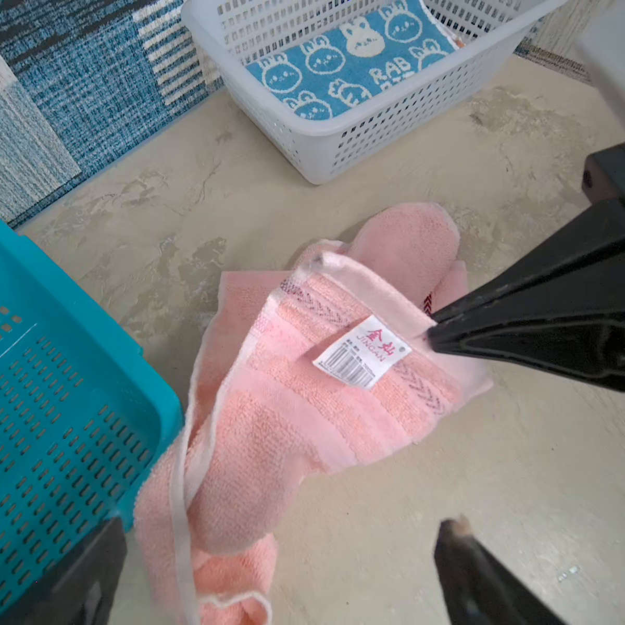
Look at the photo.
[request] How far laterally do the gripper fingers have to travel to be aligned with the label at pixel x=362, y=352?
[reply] 4.3 cm right
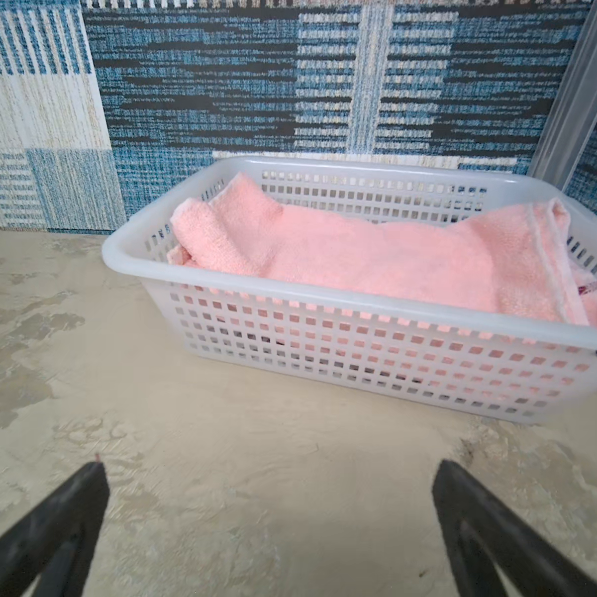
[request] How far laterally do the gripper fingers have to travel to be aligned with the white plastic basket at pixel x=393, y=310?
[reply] 6.5 cm right
